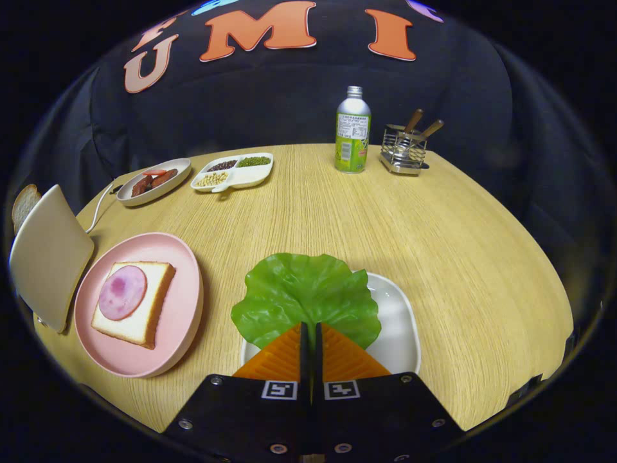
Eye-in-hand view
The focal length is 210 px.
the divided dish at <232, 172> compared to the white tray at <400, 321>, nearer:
white tray
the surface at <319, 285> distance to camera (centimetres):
15.5
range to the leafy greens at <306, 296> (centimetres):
15.1
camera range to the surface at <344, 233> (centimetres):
25.8
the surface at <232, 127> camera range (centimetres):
58.4
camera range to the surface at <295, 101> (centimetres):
52.1
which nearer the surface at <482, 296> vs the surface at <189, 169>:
surface at <482, 296>
